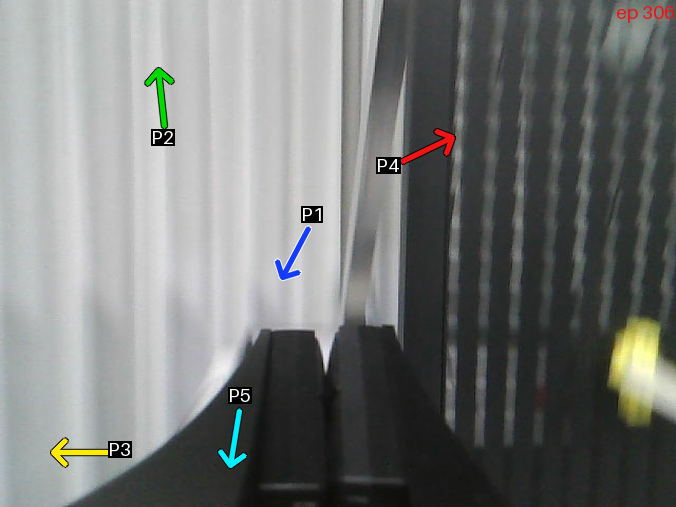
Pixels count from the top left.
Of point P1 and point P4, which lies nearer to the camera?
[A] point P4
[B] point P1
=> [A]
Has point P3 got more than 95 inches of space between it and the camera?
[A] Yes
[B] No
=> [B]
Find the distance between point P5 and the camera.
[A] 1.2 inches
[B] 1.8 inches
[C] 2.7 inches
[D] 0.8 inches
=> [C]
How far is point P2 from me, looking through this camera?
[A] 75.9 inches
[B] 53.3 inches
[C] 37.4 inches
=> [C]
